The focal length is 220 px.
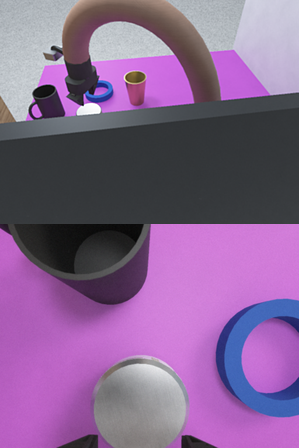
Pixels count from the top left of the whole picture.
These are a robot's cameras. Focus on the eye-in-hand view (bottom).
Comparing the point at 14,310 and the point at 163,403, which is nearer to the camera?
the point at 163,403

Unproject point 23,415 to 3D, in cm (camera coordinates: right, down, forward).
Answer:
(-12.4, 7.8, 22.0)

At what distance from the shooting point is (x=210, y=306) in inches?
8.75

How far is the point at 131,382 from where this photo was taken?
18.7 centimetres

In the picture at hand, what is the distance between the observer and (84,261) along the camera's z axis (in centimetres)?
21.4

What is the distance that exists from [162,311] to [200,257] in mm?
64

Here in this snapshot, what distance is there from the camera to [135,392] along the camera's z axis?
18.7 centimetres

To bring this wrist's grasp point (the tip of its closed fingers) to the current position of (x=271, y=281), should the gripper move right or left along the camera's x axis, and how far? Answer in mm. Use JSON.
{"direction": "right", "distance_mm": 127}

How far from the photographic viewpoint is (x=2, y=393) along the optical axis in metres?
0.219

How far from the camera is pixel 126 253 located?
0.215m

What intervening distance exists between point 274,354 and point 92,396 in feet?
0.590

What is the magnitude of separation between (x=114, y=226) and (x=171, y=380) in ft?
0.484

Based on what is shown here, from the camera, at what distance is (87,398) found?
0.221 metres

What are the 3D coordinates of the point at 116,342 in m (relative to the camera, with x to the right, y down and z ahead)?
(-0.032, 0.007, 0.221)

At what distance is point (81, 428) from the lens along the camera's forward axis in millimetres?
221

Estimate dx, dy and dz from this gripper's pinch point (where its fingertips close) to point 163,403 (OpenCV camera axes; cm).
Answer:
(1.7, -1.1, 5.3)

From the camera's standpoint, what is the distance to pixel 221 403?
0.737 ft

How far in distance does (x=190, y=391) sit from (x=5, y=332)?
0.190m

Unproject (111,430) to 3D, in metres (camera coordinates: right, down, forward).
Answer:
(-0.031, 0.079, 0.187)

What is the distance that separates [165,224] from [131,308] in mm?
89

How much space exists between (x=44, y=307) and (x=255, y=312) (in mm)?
197

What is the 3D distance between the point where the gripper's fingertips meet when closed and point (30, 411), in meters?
0.139
